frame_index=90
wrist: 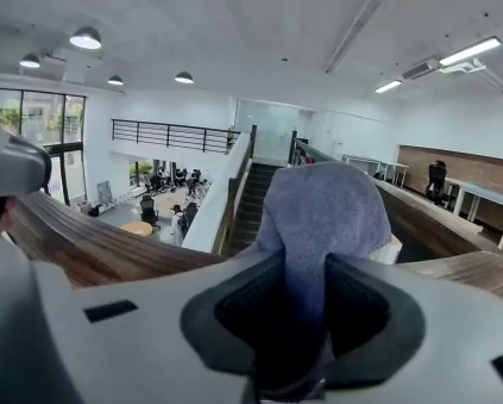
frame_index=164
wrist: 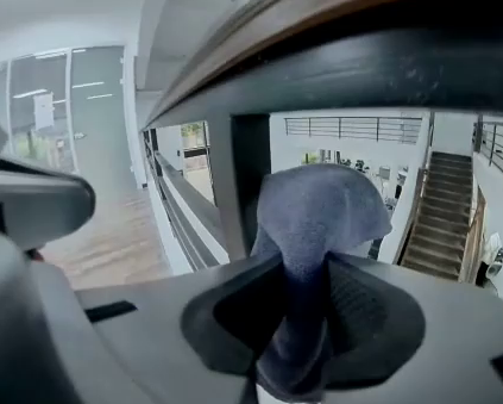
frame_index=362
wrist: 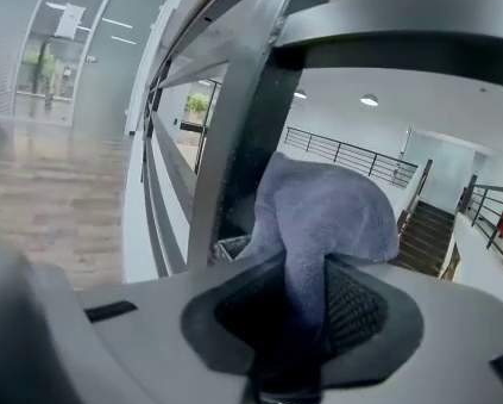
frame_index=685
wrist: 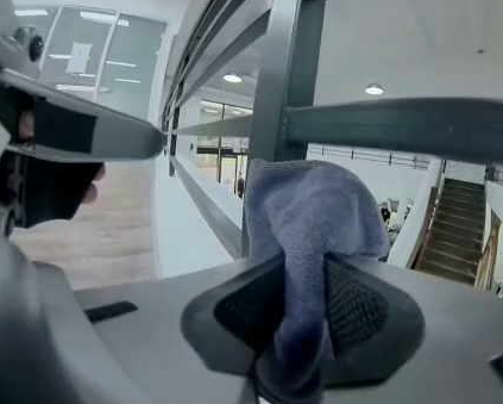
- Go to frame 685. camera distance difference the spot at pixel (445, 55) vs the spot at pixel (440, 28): 2.1 ft
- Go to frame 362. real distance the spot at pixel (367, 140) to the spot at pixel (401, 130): 4.3 ft
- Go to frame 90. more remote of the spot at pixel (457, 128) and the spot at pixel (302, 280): the spot at pixel (457, 128)
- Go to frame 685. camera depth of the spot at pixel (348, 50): 12.1 ft
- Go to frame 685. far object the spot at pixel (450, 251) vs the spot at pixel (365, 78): the spot at pixel (365, 78)
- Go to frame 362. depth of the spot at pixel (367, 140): 17.9 ft
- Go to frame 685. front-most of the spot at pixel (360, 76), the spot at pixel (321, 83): the spot at pixel (360, 76)
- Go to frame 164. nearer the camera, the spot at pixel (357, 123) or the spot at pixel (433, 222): the spot at pixel (433, 222)
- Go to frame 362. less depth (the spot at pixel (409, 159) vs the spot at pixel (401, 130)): the spot at pixel (401, 130)
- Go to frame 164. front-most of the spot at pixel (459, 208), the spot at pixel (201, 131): the spot at pixel (459, 208)
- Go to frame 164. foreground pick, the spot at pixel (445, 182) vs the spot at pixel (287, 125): the spot at pixel (445, 182)
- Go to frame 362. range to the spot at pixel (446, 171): 13.5 ft
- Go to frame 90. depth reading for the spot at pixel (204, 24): 11.0 ft
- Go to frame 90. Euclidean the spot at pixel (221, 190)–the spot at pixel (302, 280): 13.4 ft
